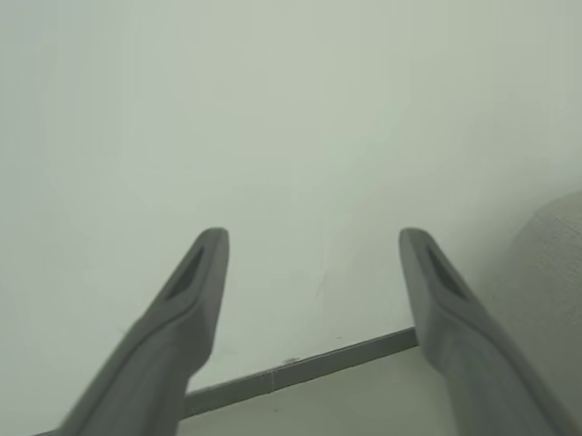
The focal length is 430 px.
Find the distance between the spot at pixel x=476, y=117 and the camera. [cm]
54.7

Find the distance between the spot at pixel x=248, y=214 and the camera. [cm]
51.7

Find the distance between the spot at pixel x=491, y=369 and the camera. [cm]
7.2

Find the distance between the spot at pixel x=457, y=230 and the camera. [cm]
63.2

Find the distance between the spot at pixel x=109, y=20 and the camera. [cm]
39.0

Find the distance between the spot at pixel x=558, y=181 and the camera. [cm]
64.7

